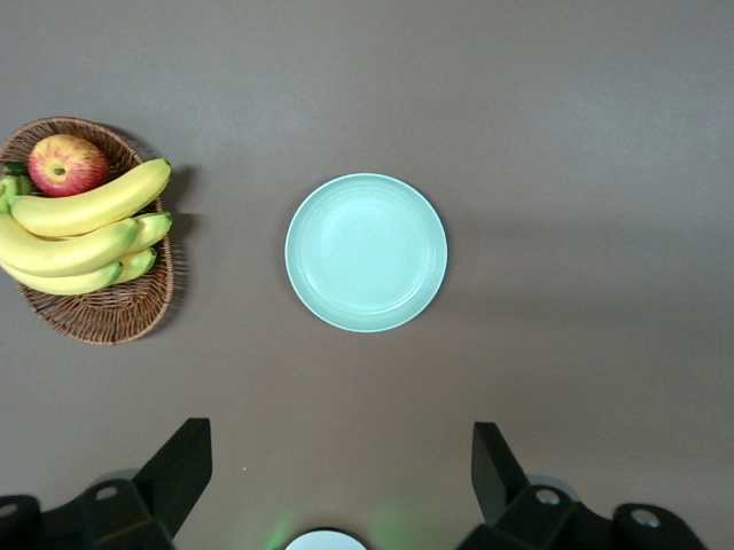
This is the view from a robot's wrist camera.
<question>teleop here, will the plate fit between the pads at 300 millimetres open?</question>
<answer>yes</answer>
